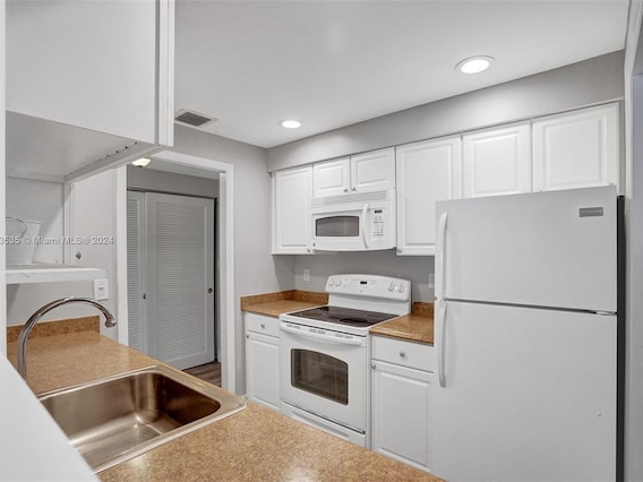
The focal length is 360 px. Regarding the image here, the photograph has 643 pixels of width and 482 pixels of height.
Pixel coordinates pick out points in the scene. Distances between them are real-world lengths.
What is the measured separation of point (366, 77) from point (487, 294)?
53.8 inches

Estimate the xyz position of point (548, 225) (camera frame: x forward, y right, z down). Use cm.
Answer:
(158, 100, -7)

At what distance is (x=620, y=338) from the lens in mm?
1464

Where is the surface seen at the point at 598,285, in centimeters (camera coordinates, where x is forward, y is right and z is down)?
(146, 113, 18)

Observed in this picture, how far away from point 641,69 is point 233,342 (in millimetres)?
3111

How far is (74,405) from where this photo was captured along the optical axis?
4.14 feet

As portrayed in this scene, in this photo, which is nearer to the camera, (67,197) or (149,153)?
(149,153)

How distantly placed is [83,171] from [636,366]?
89.7 inches

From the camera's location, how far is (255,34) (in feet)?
5.50

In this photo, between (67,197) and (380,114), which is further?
(380,114)

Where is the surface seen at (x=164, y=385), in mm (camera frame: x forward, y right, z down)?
(1374, -584, 539)

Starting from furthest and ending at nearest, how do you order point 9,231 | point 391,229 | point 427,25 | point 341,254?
point 341,254, point 391,229, point 427,25, point 9,231

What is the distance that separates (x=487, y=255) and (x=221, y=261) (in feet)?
7.37

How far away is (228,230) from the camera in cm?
315

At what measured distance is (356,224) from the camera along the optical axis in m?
2.79

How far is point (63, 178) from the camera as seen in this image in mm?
1741

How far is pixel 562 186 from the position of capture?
6.35 ft

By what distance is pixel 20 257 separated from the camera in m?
1.26

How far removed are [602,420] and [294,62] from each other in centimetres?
216

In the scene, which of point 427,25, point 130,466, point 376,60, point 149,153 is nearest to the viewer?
point 130,466

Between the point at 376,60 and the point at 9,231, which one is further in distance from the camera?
the point at 376,60

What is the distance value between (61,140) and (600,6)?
203 centimetres

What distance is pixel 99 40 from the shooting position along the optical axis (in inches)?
34.7
